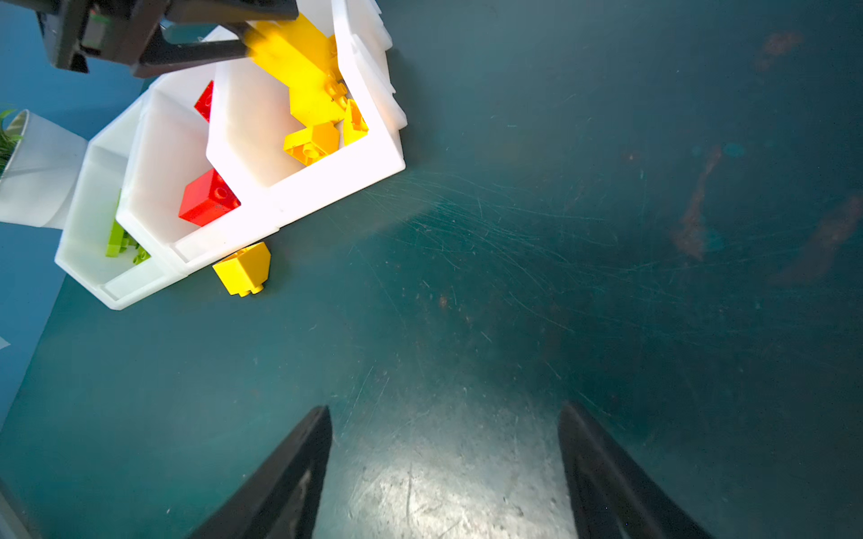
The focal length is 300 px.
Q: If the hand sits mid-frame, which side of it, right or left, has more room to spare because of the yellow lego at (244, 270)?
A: right
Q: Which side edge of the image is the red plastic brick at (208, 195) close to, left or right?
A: left
